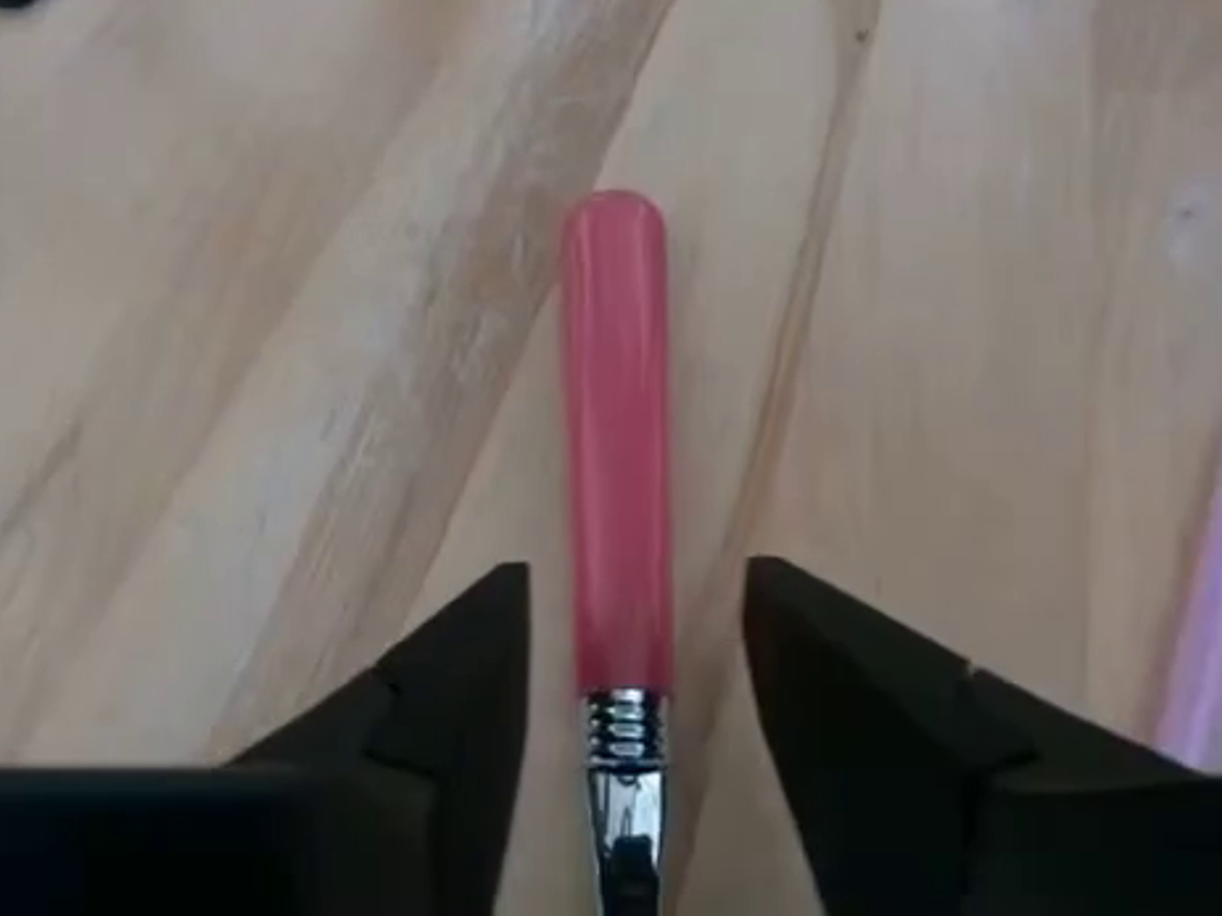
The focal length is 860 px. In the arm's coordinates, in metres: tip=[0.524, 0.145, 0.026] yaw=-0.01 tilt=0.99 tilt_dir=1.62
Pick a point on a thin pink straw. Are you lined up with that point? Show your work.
Thin pink straw: at (1215, 616)
Spot straight below the gripper: (632, 612)
Error right in the picture ≈ 0.081 m
Error up in the picture ≈ 0.001 m
Picture right, in the arm's axes = (cos(yaw), sin(yaw)) = (cos(-0.01), sin(-0.01)) = (1.000, -0.010)
Picture up, in the arm's axes = (-sin(yaw), cos(yaw)) = (0.010, 1.000)
Move = error right * picture right + error up * picture up = 0.081 * (1.000, -0.010) + 0.001 * (0.010, 1.000) = (0.081, 0.000) m
New position = tip + move = (0.524, 0.145) + (0.081, 0.000) = (0.605, 0.145) m
Distance to move = sqrt(0.081^2 + 0.000^2) = 0.081 m
Lined up (within 0.02 m)? 0.081 >= 0.02, so no
